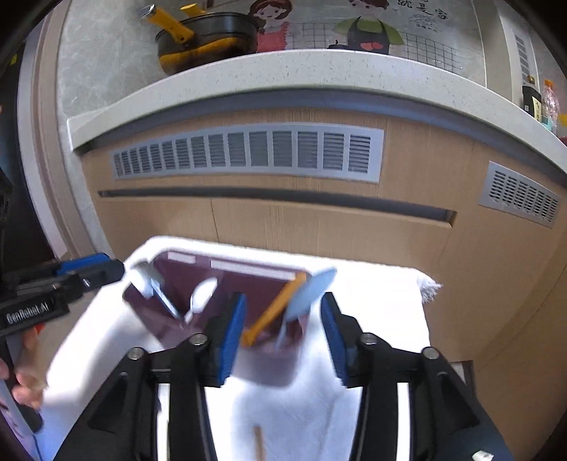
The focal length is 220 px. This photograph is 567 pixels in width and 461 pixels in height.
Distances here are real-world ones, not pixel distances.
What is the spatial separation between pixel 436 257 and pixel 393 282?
4.23 inches

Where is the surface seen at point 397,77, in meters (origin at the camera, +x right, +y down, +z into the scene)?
(0.142, -0.203, 0.185)

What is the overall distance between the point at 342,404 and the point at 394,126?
35.2 cm

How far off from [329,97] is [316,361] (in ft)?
1.12

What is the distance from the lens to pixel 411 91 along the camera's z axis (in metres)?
0.19

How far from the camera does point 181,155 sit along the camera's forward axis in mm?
351

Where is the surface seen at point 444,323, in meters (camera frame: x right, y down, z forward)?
(0.413, 0.207, 0.412)

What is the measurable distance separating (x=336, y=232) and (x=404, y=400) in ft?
0.92

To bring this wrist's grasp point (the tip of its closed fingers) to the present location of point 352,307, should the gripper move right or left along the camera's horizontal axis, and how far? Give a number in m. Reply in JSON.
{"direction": "right", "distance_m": 0.100}

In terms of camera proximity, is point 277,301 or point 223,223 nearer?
point 277,301

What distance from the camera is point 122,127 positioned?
342mm

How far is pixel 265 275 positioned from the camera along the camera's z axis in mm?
210

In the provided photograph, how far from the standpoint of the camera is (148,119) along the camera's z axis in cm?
32.1

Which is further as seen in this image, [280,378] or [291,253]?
[291,253]

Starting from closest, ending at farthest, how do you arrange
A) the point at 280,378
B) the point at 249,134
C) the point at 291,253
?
the point at 280,378
the point at 249,134
the point at 291,253

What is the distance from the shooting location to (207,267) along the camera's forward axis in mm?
222

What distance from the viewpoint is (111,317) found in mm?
265

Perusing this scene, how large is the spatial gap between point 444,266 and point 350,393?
0.30m

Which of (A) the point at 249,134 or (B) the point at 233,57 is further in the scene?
(B) the point at 233,57

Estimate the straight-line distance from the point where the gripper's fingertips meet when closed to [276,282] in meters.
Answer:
0.08

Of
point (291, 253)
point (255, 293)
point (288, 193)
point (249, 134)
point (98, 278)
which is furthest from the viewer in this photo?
point (291, 253)

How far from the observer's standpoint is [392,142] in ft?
0.84

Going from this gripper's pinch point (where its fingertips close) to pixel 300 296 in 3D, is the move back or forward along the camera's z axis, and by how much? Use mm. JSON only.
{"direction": "forward", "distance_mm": 42}

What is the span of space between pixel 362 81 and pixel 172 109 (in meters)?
0.31

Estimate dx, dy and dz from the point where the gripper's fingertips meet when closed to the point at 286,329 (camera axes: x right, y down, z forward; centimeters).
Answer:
(0.2, 3.8, 4.5)

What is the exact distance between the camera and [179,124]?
0.32 meters

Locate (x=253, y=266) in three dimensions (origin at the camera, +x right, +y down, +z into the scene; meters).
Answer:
(-0.029, 0.025, 0.220)
